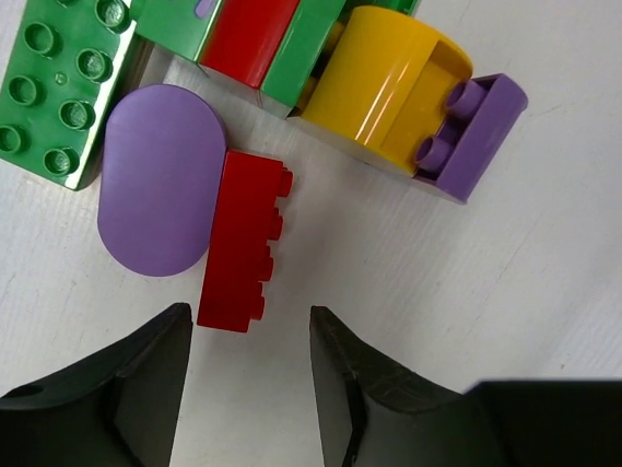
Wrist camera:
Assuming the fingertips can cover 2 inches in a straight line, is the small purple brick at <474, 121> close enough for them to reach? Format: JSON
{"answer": false}

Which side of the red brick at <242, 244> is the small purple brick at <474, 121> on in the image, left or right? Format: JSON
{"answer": "right"}

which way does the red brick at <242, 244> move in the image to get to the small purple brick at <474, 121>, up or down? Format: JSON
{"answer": "up"}

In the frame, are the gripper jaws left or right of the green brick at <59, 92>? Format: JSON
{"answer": "right"}

